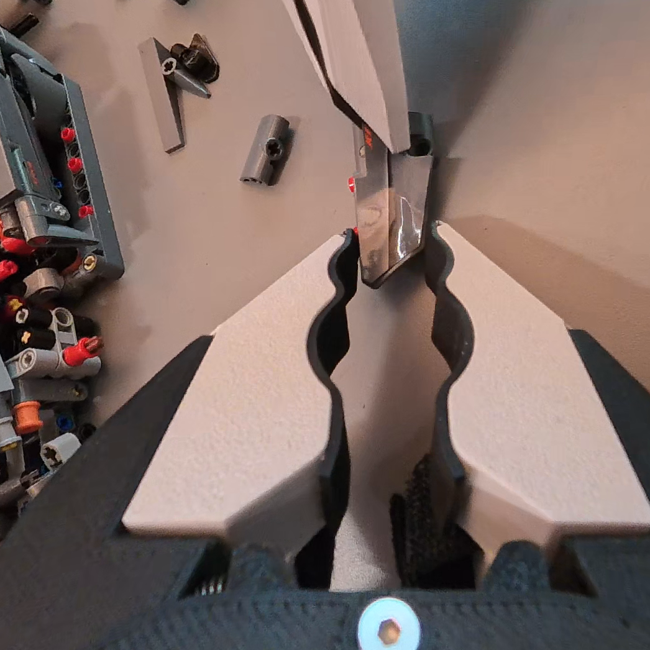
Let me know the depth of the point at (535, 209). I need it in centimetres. Around 13.5 centimetres
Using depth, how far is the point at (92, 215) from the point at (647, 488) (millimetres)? Around 200 millimetres
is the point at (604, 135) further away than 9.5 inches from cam Nope
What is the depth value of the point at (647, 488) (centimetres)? Around 6.3 centimetres
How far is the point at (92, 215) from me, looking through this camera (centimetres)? Around 20.2 centimetres
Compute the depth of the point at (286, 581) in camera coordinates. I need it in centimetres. Around 6.0 centimetres
